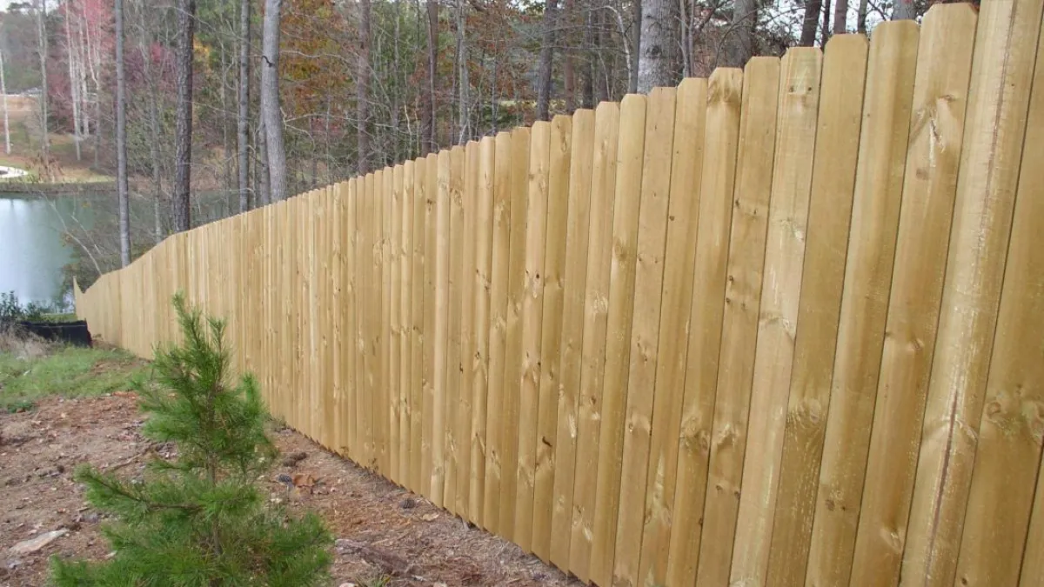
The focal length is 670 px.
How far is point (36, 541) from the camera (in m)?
3.381
